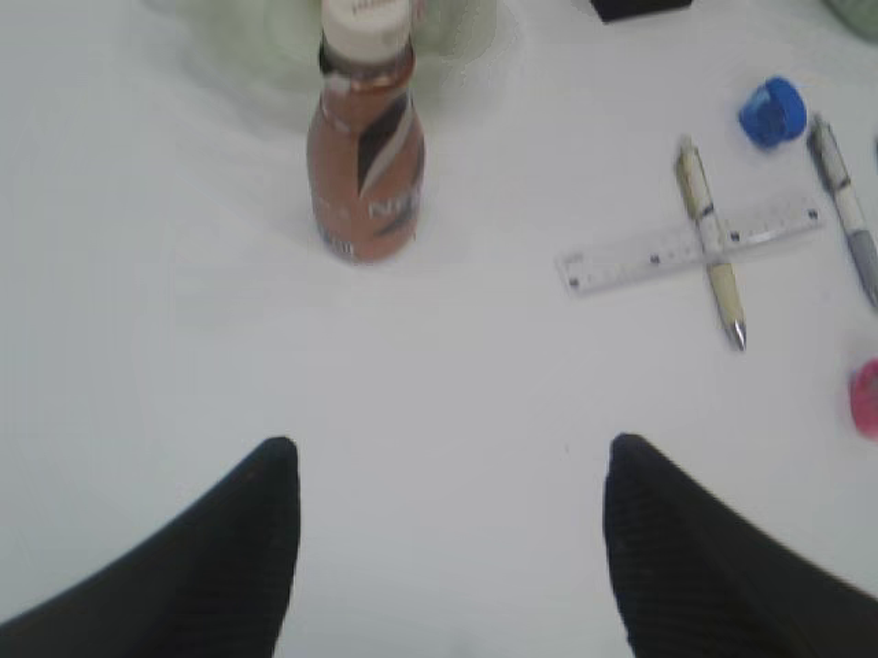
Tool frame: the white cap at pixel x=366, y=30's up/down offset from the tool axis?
up: 7.8 cm

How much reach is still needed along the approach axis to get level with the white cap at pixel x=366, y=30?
around 15.9 cm

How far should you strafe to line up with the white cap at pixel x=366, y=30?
left: 2.9 cm

